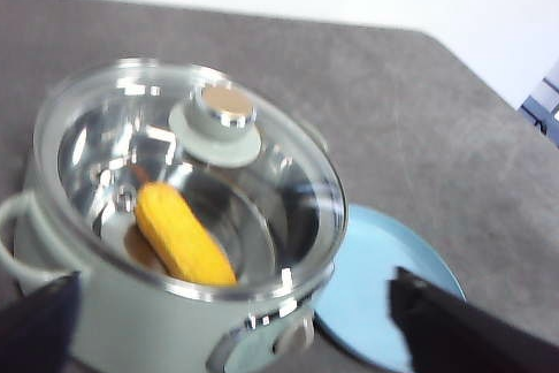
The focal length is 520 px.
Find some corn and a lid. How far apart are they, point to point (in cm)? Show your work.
Corn: at (181, 242), depth: about 40.1 cm
Lid: at (132, 122), depth: about 44.6 cm
Offset in the image plane: about 10.7 cm
Depth offset = 44.6 - 40.1 = 4.5 cm
Distance = sqrt(offset in the image plane^2 + depth offset^2) = sqrt(10.7^2 + 4.5^2) = 11.6 cm
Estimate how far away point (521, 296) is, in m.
0.631
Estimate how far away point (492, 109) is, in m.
0.991
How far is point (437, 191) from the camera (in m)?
0.731
